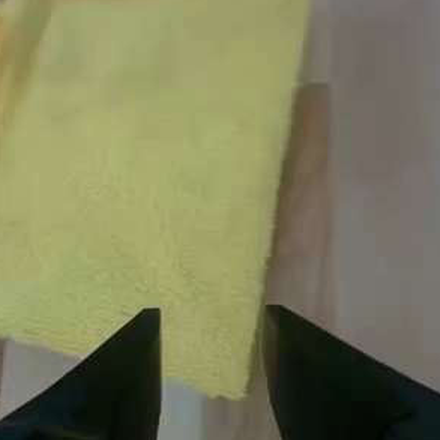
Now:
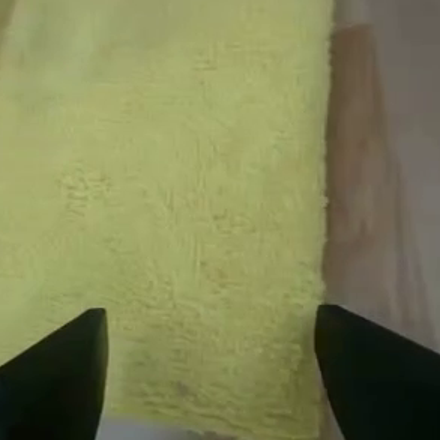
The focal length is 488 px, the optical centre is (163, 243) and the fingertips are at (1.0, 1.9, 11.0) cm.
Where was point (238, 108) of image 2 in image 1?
[216, 148]
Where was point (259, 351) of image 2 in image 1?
[213, 331]
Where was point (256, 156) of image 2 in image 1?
[225, 189]
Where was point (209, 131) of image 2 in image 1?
[193, 163]
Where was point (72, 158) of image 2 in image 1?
[89, 168]
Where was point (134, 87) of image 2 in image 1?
[141, 115]
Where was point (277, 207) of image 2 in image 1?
[235, 230]
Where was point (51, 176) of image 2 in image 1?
[72, 180]
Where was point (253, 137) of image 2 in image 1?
[225, 173]
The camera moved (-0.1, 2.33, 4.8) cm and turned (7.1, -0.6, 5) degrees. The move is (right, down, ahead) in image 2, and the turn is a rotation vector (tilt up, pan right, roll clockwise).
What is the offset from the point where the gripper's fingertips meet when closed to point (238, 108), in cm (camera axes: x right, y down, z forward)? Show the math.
In image 1: (216, 148)
Lens distortion: small
Without the rotation = (216, 148) rotated by (-7.1, 0.6, -5) degrees = (215, 205)
Parallax in y = 205 − 108 = 97 px
Pixels from centre = 205 − 243 = -38 px
Depth = (focal length × move down − pixels from centre × move ahead) ÷ parallax = (488 × 2.33 − (-38) × 4.8) ÷ 97 = (1137.04 − (-182.4)) ÷ 97 = 1319.44 ÷ 97 = 13.6 cm
Right of the camera = (x − centre x) × depth ÷ focal length = (238 − 163) × 13.6 ÷ 488 = 2.1 cm
Down from the camera = (y − centre y) × depth ÷ focal length = (108 − 243) × 13.6 ÷ 488 = -3.8 cm
From the fingertips = (right, down, depth) − fingertips = (2.1, -3.8, 13.6) − (1.0, 1.9, 11.0) = (1.1, -5.7, 2.6) cm
Between the fingers? no
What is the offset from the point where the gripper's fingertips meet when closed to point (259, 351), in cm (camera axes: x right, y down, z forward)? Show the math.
In image 1: (213, 331)
Lens distortion: small
Without the rotation = (213, 331) rotated by (-7.1, 0.6, -5) degrees = (230, 390)
Parallax in y = 390 − 351 = 39 px
Pixels from centre = 390 − 243 = 147 px
Depth = (focal length × move down − pixels from centre × move ahead) ÷ parallax = (488 × 2.33 − 147 × 4.8) ÷ 39 = (1137.04 − 705.6) ÷ 39 = 431.44 ÷ 39 = 11.1 cm
Right of the camera = (x − centre x) × depth ÷ focal length = (259 − 163) × 11.1 ÷ 488 = 2.2 cm
Down from the camera = (y − centre y) × depth ÷ focal length = (351 − 243) × 11.1 ÷ 488 = 2.5 cm
From the fingertips = (right, down, depth) − fingertips = (2.2, 2.5, 11.1) − (1.0, 1.9, 11.0) = (1.2, 0.6, 0.1) cm
Between the fingers? yes
